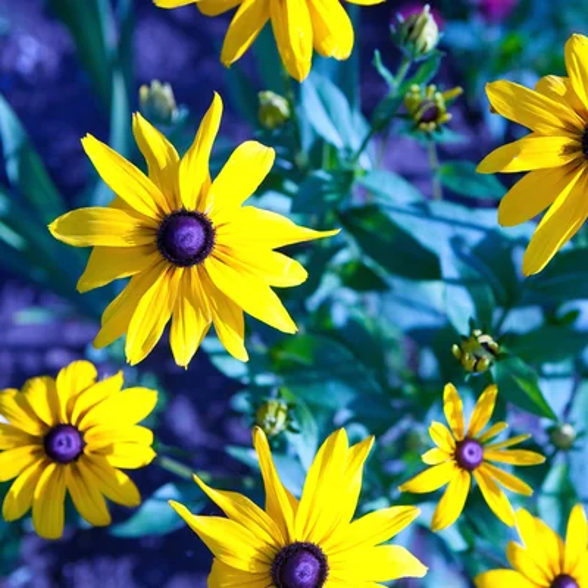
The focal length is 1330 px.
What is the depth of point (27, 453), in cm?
43.9
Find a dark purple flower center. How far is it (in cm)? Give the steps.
Location: (185, 238)
Edge pixels: (158, 246), (213, 230)
Size in pixels = sqrt((213 - 158)^2 + (246 - 230)^2) = 57 px
Real size ≈ 1.8 cm
Distance = focal length * real size / size in pixels = 1330 * 1.8 / 57 = 42.0 cm
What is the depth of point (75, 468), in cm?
44.2
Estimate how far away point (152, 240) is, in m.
0.420
